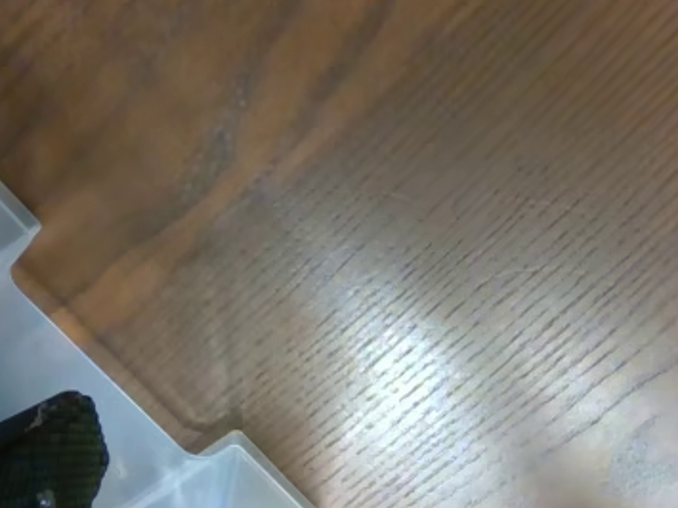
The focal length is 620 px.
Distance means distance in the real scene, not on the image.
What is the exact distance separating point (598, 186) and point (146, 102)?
158 millimetres

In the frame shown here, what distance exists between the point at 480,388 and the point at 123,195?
0.15 metres

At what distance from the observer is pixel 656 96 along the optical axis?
206mm

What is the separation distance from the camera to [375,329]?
0.23m

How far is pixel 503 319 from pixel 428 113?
0.08 m

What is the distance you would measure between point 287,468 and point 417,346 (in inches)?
2.85

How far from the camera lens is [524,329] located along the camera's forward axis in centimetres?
23.5

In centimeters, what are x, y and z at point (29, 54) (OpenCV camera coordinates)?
(-9.4, -6.1, 19.3)

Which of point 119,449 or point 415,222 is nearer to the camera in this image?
point 415,222

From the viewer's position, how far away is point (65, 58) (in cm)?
19.4

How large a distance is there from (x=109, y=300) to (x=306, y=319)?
0.07 metres

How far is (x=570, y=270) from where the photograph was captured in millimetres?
227

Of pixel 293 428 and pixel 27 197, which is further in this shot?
pixel 293 428

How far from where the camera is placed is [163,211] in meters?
0.21

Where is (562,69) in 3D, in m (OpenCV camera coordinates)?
(0.076, -0.062, 0.201)

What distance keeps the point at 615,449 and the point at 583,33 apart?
0.563 feet

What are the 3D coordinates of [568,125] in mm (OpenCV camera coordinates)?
(80, -45, 208)

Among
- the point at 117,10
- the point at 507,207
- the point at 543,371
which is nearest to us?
the point at 117,10

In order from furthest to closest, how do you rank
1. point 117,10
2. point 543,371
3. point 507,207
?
point 543,371, point 507,207, point 117,10

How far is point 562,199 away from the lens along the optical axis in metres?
0.22

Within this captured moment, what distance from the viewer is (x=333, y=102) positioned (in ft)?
0.66

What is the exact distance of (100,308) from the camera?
0.22 m

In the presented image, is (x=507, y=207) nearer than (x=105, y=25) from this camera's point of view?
No
